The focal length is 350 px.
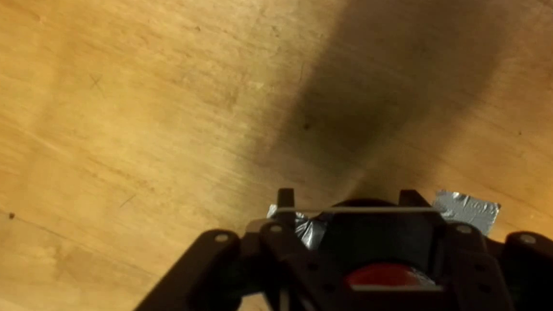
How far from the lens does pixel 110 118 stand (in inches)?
10.11

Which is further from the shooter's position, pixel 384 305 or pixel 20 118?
pixel 20 118

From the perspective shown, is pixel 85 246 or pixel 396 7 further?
pixel 85 246

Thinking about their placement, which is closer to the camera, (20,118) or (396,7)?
(396,7)

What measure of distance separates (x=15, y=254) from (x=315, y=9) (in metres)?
0.297

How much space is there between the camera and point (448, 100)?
24.3cm

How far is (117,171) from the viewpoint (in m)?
0.266

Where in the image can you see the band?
[353, 209]

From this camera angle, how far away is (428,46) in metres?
0.236

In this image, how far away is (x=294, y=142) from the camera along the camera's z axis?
10.03 inches

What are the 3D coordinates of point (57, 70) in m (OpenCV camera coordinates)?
(-0.153, -0.059, 0.250)

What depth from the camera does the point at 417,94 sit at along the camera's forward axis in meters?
0.243

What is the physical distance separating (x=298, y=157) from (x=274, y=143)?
0.067 ft

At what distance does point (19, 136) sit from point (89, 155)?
52 mm

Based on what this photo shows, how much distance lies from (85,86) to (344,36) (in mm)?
183

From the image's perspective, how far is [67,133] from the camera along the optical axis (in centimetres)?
26.1

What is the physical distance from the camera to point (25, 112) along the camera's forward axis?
0.849ft

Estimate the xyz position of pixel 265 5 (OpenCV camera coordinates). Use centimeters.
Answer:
(-0.7, -9.9, 23.4)
